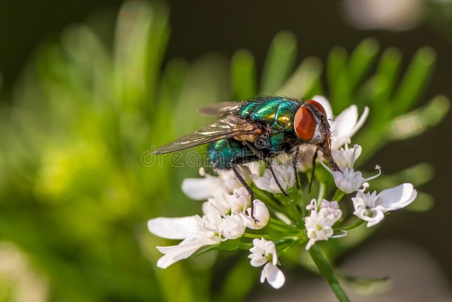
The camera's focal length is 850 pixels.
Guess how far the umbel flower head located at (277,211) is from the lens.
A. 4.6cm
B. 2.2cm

A

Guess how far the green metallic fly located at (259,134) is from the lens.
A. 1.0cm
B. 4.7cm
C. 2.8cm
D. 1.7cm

B

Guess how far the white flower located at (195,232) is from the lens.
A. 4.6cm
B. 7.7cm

A

